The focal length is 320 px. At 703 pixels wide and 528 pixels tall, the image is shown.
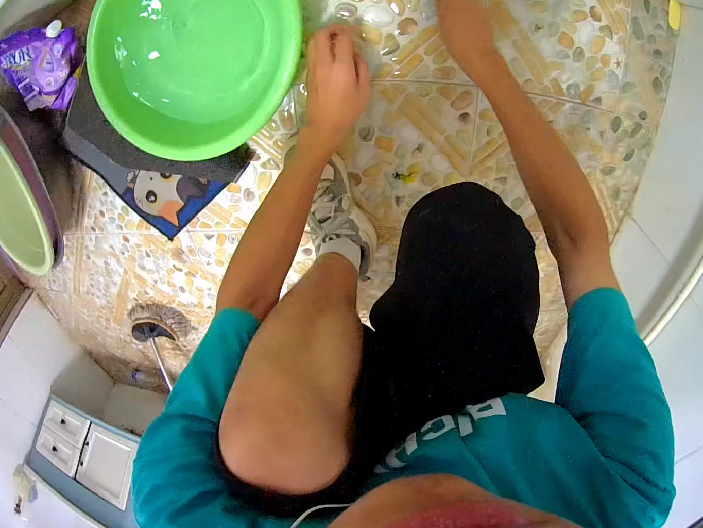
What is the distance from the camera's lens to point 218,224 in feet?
2.102

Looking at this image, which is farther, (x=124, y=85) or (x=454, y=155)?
(x=454, y=155)

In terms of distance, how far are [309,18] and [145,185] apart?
0.469 m

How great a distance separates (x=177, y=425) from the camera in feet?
0.675

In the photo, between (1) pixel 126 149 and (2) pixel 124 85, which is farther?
(1) pixel 126 149

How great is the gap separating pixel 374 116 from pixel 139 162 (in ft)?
1.554

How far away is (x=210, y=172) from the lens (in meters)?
0.542

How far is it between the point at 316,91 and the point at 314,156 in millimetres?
84

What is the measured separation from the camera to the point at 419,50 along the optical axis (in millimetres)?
385

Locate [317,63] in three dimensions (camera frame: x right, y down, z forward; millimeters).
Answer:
(-43, -243, 327)

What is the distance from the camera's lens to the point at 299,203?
0.362m

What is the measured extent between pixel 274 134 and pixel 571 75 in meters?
0.532

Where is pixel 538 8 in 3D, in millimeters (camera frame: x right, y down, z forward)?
(285, -383, 296)

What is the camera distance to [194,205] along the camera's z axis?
0.602 metres

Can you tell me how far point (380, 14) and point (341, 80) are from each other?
150mm

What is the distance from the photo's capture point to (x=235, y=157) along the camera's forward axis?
53.1 centimetres

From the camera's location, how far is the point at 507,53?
365mm

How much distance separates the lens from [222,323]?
29.7 cm

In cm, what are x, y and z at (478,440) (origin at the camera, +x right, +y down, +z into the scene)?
(9.4, 13.5, 19.8)

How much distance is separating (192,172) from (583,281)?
2.095ft
